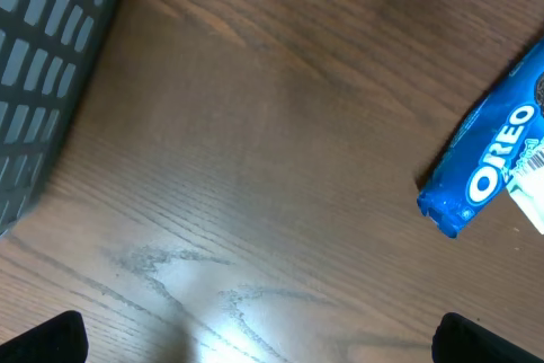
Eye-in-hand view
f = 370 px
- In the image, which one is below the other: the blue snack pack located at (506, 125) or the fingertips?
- the fingertips
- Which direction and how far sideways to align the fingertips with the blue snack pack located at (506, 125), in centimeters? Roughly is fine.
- right: 20 cm
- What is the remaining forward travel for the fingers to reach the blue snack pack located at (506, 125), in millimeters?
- 222 mm
